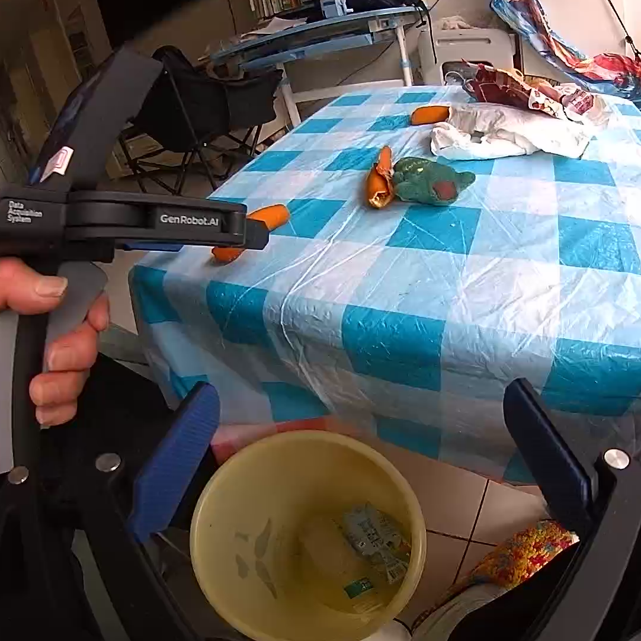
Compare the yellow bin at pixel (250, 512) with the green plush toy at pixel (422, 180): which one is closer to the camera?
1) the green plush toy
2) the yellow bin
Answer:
1
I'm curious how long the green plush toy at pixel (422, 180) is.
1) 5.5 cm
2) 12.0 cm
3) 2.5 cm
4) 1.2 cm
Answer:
1
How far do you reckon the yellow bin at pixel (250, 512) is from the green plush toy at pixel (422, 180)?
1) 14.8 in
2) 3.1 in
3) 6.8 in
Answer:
1
